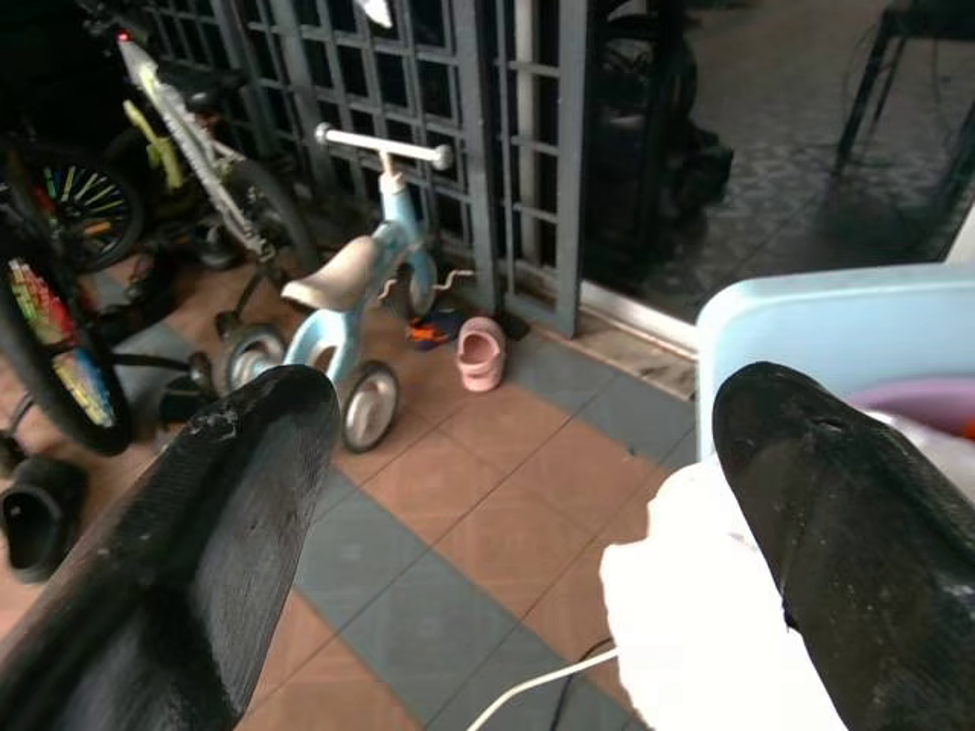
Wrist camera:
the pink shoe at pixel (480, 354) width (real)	9.8 centimetres
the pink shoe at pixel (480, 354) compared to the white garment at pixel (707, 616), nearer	the white garment
